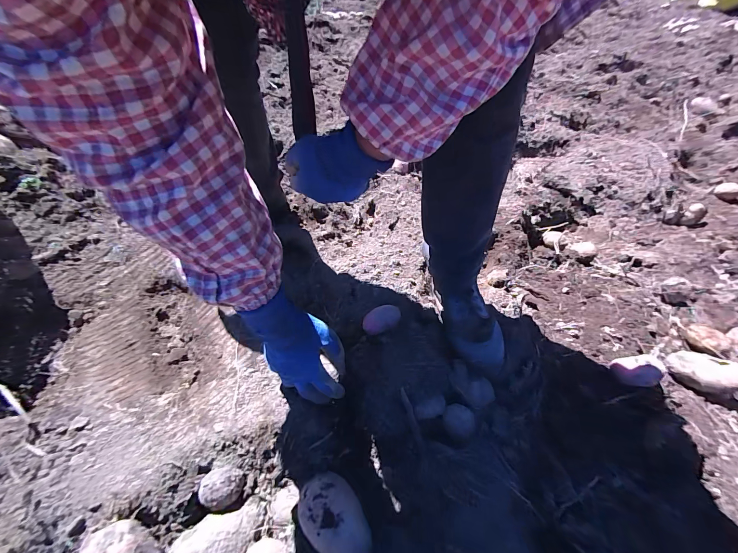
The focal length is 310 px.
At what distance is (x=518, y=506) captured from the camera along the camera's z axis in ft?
1.256

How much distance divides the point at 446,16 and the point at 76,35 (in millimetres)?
234

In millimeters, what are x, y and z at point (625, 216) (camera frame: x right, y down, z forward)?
(746, -175, 910)

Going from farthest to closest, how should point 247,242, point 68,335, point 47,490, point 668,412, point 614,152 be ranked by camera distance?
point 614,152, point 68,335, point 668,412, point 47,490, point 247,242

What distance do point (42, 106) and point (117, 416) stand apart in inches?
17.20

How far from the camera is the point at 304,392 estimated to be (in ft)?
1.419

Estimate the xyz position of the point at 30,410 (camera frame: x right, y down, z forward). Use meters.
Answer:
(-0.491, 0.194, 0.453)

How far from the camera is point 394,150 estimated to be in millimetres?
298

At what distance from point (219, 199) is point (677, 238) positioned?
3.608 feet

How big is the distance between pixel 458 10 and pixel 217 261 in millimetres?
283

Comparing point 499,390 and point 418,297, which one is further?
point 418,297

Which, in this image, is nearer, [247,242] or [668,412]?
[247,242]

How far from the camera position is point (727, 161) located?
3.577 ft

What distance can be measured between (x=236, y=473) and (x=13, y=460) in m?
0.291

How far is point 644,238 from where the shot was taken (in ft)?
2.695

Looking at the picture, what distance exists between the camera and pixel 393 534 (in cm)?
39.5

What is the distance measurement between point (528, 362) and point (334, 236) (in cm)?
51.6

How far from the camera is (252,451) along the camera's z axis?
421mm

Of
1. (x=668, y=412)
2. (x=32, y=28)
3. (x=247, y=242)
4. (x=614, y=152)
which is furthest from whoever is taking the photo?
(x=614, y=152)

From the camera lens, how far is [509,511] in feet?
1.242

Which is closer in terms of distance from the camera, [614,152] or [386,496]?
[386,496]

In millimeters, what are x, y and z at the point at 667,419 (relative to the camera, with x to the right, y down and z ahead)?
(456, 218, 476)

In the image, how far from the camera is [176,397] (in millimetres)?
487
